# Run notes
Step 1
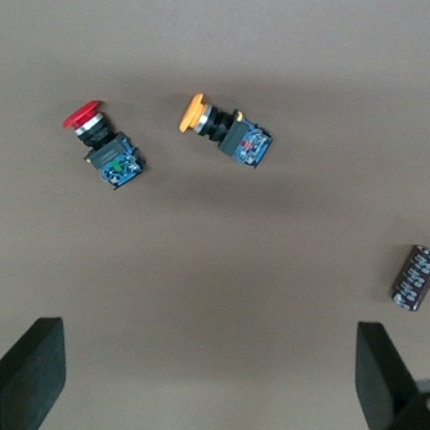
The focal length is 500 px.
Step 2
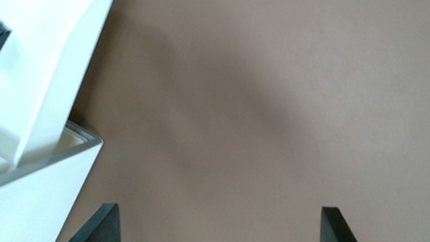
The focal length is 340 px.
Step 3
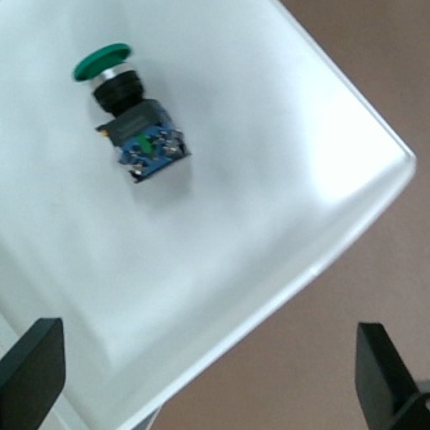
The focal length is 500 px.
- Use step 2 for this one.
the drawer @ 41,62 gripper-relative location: 213 millimetres to the left; 65 millimetres up; 222 millimetres forward.
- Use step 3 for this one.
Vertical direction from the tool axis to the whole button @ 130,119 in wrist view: Up.
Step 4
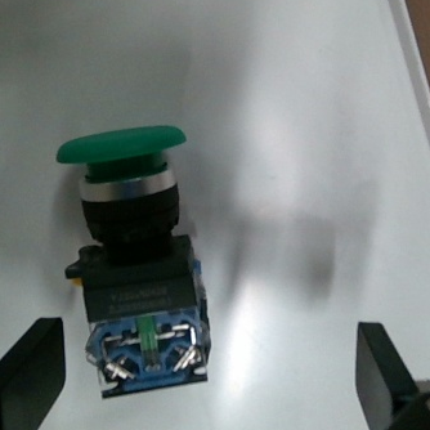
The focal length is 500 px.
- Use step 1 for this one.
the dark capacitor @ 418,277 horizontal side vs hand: Right.
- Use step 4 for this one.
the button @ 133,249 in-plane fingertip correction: 24 millimetres to the left; 32 millimetres up.
